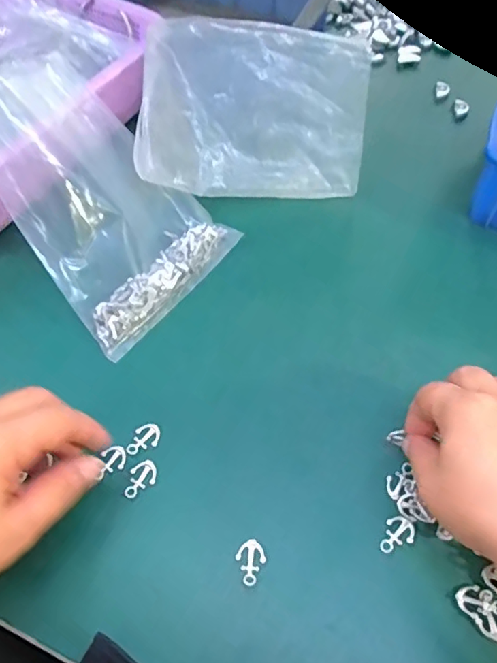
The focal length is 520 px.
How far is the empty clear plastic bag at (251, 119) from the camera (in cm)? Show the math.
Opposite edges: (139, 108), (366, 107)
True size ≈ 17.9 cm
Apparent size = √((366 − 139)² + (108 − 107)²) = 227 px
Depth = focal length × true size ÷ apparent size = 520 × 17.9 ÷ 227 = 41.0 cm
